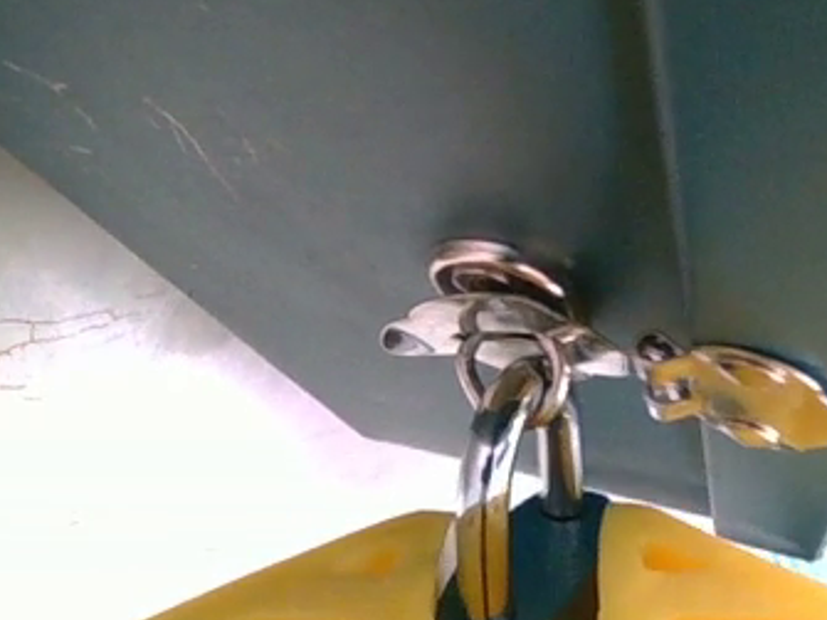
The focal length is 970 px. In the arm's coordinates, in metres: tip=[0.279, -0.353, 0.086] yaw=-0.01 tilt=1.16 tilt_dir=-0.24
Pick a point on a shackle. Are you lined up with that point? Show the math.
Shackle: pixel (504, 428)
Where the gripper would land if it went straight down: (8, 357)
Error right in the image ≈ -0.002 m
Error up in the image ≈ 0.023 m, after correcting for the viewing angle (in raw pixels, the point is below the landing spot)
Image right, in the arm's axes = (cos(yaw), sin(yaw)) = (cos(-0.01), sin(-0.01)) = (1.000, -0.010)
Image up, in the arm's axes = (-sin(yaw), cos(yaw)) = (0.010, 1.000)
Move = error right × image right + error up × image up = -0.002 × (1.000, -0.010) + 0.023 × (0.010, 1.000) = (-0.002, 0.023) m
Target = tip + move = (0.279, -0.353) + (-0.002, 0.023) = (0.277, -0.330) m
Length of the move = √((-0.002)² + 0.023²) = 0.023 m
Lined up (within 0.02 m)? 0.023 ≥ 0.02, so no
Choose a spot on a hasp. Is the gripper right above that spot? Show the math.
Hasp: pixel (499, 305)
Where the gripper would land if it went straight down: (8, 357)
Error right in the image ≈ 0.009 m
Error up in the image ≈ 0.025 m
Image right, in the arm's axes = (cos(yaw), sin(yaw)) = (cos(-0.01), sin(-0.01)) = (1.000, -0.010)
Image up, in the arm's axes = (-sin(yaw), cos(yaw)) = (0.010, 1.000)
Move = error right × image right + error up × image up = 0.009 × (1.000, -0.010) + 0.025 × (0.010, 1.000) = (0.009, 0.025) m
Target = tip + move = (0.279, -0.353) + (0.009, 0.025) = (0.288, -0.328) m
Length of the move = √(0.009² + 0.025²) = 0.027 m
Lined up (within 0.02 m)? 0.027 ≥ 0.02, so no
